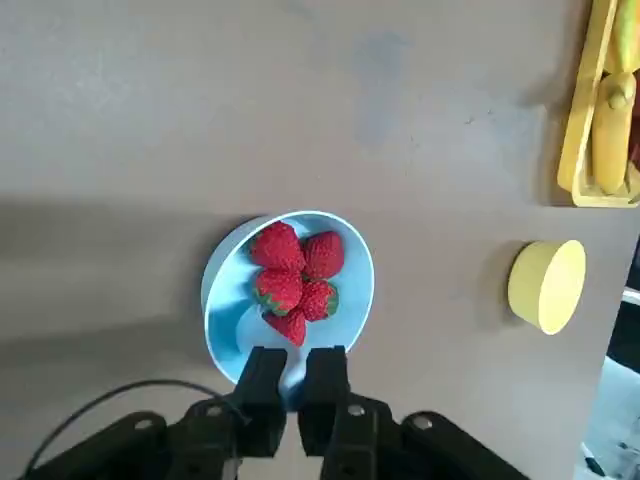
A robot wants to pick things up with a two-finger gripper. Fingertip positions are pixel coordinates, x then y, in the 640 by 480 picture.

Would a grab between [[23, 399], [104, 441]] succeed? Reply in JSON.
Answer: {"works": true}

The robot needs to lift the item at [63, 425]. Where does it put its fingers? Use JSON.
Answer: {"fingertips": [[54, 400], [91, 427]]}

